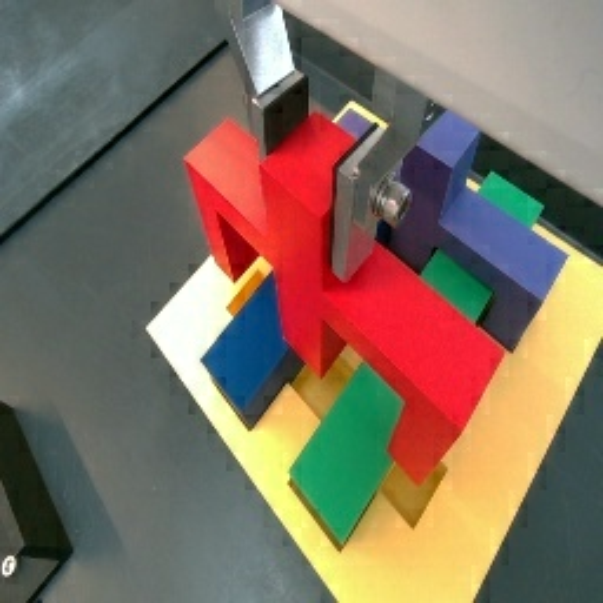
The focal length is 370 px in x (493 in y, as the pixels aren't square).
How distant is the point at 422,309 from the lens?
147 millimetres

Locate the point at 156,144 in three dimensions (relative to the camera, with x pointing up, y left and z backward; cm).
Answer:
(13.3, 15.7, -41.4)

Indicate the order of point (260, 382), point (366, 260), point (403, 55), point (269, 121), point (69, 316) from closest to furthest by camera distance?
1. point (403, 55)
2. point (269, 121)
3. point (366, 260)
4. point (260, 382)
5. point (69, 316)

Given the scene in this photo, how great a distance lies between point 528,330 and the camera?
0.753 feet

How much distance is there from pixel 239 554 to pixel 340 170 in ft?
0.707

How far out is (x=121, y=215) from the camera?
0.379 metres

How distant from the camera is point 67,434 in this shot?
0.967 ft

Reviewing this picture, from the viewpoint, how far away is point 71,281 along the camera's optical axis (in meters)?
0.353

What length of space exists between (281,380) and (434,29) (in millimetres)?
180

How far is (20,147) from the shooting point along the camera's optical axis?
385 millimetres

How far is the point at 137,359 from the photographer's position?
0.314 meters

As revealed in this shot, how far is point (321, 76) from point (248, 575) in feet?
1.274

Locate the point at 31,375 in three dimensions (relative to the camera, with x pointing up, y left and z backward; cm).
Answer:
(-4.9, 23.0, -31.9)

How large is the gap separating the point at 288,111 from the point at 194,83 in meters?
0.367

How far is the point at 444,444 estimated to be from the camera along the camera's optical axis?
0.141 meters

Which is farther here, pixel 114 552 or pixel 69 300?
pixel 69 300

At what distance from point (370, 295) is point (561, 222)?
266 millimetres

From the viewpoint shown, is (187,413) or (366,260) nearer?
(366,260)

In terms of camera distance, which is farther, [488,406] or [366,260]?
[488,406]

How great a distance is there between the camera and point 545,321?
9.08 inches

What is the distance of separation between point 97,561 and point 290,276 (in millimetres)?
220

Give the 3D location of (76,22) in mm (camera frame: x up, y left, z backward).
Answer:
(232, 242, -403)

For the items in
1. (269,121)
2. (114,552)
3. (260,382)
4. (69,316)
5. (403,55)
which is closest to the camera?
(403,55)
